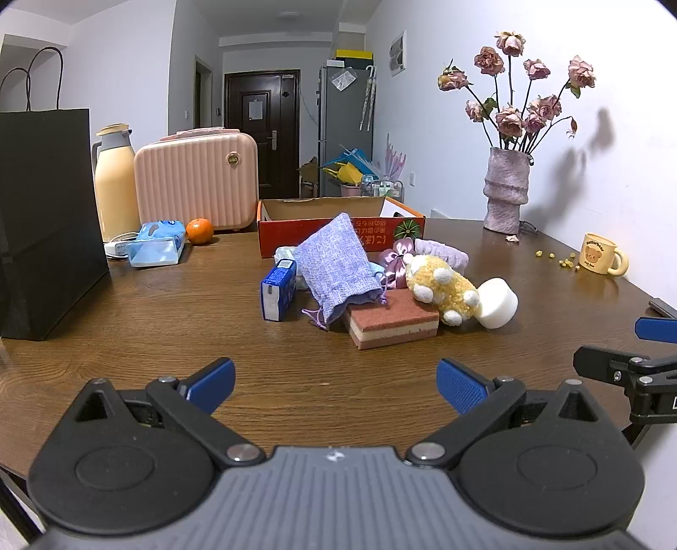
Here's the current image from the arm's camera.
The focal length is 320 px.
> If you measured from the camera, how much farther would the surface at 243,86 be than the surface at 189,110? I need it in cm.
118 centimetres.
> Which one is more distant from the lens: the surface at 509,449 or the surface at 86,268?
The surface at 86,268.
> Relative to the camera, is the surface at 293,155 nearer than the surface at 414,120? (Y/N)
N.
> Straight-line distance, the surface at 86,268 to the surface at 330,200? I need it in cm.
57 centimetres.
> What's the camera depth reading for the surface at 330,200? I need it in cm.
76 centimetres.
